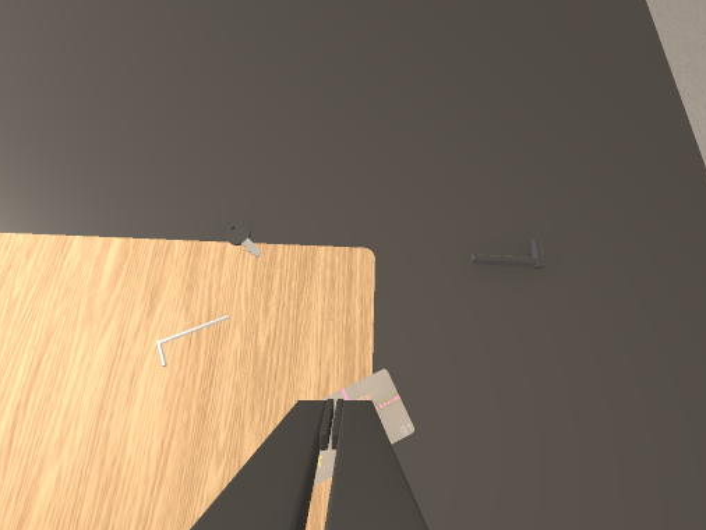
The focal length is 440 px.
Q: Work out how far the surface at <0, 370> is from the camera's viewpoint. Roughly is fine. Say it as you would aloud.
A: Thirty-seven centimetres.
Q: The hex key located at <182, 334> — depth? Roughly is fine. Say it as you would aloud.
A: Thirty-eight centimetres.
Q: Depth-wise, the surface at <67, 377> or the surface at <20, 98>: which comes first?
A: The surface at <67, 377>.
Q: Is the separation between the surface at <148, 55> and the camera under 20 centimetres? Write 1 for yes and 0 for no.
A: 0
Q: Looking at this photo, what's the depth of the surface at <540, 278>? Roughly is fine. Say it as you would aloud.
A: Forty centimetres.
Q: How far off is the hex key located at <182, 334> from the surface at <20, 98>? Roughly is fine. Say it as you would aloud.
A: Thirty-two centimetres.
